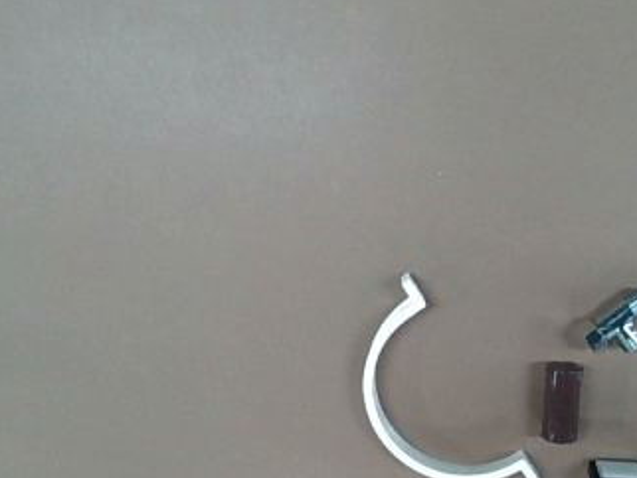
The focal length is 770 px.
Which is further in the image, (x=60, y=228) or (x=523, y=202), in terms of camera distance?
(x=60, y=228)

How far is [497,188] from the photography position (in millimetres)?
593

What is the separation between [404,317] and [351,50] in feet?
0.685

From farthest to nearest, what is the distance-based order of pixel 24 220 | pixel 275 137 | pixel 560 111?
pixel 24 220
pixel 275 137
pixel 560 111

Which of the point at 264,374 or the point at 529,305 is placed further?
the point at 264,374

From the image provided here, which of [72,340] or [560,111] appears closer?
[560,111]

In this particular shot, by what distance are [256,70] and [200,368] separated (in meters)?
0.246

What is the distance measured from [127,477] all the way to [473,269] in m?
0.350

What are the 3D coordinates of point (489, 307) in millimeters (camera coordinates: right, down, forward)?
(137, 55, 603)

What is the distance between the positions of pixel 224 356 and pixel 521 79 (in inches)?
12.78

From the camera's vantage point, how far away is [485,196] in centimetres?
59.5

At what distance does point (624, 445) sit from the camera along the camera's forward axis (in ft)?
1.951

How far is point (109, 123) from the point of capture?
64.0cm

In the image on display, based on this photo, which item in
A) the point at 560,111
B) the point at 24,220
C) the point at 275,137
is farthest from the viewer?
the point at 24,220

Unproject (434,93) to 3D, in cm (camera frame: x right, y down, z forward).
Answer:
(8.9, -11.0, 59.4)

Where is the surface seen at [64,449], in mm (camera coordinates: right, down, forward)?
(-221, 184, 677)

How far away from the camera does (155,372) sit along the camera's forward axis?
25.83 inches

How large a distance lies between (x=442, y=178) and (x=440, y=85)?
0.230 ft

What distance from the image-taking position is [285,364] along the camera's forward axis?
63.6 cm

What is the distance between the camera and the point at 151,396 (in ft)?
2.161

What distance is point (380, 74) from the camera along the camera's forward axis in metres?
0.600

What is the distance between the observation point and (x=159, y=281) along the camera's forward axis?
64.7cm

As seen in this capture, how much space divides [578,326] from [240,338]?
0.905 feet
